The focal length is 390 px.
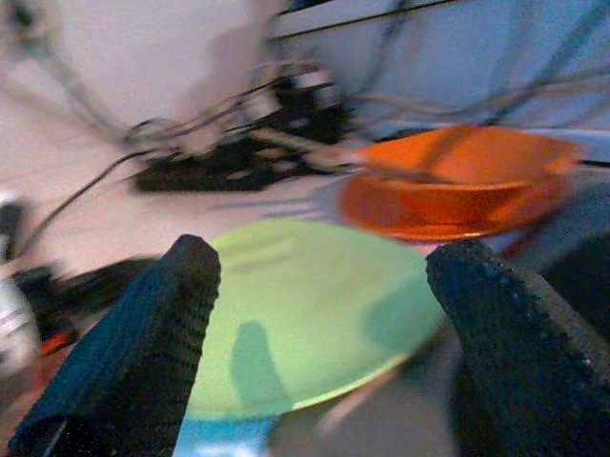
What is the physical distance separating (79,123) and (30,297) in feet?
1.76

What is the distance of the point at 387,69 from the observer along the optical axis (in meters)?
0.60

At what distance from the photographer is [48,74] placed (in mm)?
613

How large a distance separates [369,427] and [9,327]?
0.635ft

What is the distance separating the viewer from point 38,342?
8.01 inches

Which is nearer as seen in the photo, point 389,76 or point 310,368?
point 310,368

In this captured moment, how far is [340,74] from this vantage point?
0.70 m

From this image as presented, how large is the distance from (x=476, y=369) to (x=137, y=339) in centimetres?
7.0

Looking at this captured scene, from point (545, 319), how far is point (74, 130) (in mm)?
750

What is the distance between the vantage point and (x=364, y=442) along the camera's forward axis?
18.1 cm

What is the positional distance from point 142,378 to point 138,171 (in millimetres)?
697

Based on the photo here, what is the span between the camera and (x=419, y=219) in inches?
14.03

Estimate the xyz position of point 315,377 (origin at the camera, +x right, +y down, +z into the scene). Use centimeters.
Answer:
(0.7, 8.5, 21.0)

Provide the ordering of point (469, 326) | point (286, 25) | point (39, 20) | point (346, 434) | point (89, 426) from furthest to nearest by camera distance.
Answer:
point (286, 25)
point (39, 20)
point (346, 434)
point (469, 326)
point (89, 426)

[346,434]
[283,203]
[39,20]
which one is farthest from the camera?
[39,20]

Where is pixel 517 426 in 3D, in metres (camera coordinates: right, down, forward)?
(0.040, 0.038, 0.070)

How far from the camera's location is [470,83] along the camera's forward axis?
49.4cm

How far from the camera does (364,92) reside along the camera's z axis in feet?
2.17

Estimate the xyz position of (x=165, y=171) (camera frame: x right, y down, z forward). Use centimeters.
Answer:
(-21.8, -8.2, 60.4)

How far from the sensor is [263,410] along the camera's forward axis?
0.621 feet

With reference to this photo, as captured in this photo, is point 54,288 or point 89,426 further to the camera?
point 54,288

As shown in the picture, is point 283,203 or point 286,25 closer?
point 283,203

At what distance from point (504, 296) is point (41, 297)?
245 mm
